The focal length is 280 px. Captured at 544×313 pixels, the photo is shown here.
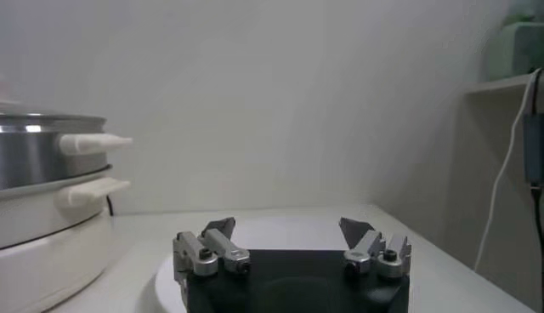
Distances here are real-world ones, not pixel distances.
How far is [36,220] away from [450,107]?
845 mm

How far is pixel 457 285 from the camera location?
0.354 metres

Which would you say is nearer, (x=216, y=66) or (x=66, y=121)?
(x=66, y=121)

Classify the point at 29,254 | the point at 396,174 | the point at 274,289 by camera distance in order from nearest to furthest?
the point at 274,289 → the point at 29,254 → the point at 396,174

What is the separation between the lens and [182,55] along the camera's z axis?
0.636 metres

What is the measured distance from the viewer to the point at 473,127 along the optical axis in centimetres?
72.7

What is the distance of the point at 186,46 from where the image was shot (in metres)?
0.634

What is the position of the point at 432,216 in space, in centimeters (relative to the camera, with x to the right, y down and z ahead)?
(42.8, 16.0, 75.4)

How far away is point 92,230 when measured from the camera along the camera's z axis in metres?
0.366

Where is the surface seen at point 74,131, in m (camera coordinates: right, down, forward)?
(-0.242, -0.032, 0.332)

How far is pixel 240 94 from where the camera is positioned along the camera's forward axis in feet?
2.158

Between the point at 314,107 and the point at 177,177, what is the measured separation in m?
0.374

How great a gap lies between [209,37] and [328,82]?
0.298 meters

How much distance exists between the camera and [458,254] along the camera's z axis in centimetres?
77.8

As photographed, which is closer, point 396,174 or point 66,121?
point 66,121

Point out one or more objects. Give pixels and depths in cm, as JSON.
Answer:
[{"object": "steamer", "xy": [42, 213], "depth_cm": 30.1}]

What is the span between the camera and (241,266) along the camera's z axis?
0.468 ft

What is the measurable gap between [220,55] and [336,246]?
0.480 meters
